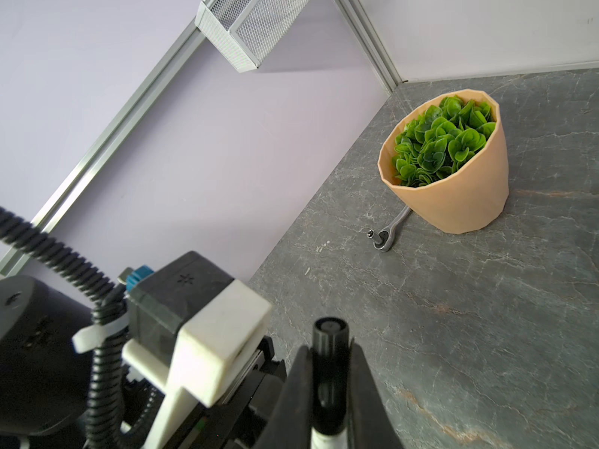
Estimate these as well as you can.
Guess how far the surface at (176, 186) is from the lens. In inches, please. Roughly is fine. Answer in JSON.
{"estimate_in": 23}
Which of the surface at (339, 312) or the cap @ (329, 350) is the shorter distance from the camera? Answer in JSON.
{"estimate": "cap @ (329, 350)"}
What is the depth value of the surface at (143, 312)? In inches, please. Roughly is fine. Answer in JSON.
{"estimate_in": 4}
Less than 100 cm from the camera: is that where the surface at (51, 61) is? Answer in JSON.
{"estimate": true}
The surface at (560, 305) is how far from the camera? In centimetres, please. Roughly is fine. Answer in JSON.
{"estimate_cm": 21}
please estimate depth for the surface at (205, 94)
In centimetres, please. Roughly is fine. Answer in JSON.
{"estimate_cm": 53}
